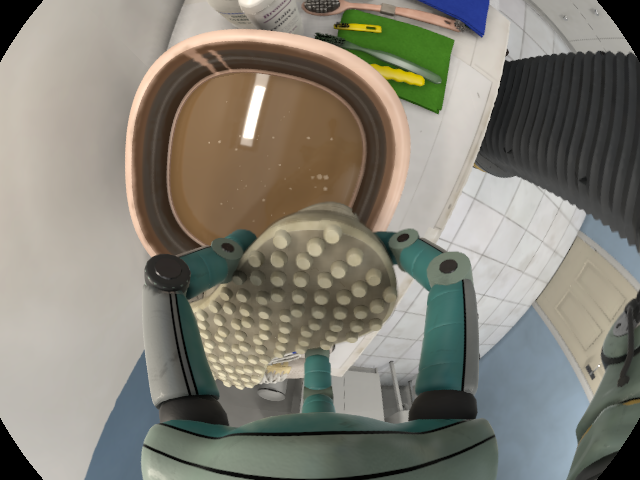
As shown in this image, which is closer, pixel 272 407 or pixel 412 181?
pixel 412 181

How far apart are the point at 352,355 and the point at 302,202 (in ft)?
1.514

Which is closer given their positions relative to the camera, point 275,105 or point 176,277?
point 176,277

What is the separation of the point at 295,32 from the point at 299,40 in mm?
103

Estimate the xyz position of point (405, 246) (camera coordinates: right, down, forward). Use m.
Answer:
(0.039, 0.003, 0.097)

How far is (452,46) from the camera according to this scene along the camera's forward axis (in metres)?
0.186

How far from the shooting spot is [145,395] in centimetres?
37.7

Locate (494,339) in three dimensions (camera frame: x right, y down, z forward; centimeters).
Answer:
(187.8, 107.1, 168.0)

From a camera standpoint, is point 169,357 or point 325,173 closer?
point 169,357

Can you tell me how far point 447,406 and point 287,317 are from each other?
84 millimetres

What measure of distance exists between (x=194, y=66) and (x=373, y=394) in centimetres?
217.3

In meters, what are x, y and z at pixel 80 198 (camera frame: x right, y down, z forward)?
(-0.339, -0.059, 0.175)

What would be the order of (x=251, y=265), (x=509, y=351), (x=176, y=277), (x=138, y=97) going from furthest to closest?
1. (x=509, y=351)
2. (x=138, y=97)
3. (x=251, y=265)
4. (x=176, y=277)

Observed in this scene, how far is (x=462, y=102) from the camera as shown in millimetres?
243

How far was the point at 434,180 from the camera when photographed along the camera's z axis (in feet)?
1.019

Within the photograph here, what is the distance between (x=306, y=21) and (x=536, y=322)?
2.652m

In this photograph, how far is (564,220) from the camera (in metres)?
0.991

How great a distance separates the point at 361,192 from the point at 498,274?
166.0 cm

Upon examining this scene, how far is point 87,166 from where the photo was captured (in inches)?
6.78

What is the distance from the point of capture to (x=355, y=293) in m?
0.093

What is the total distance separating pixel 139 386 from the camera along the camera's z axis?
354 mm

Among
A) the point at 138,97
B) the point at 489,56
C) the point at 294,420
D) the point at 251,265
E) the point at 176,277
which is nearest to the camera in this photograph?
the point at 294,420

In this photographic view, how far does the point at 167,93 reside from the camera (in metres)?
0.187
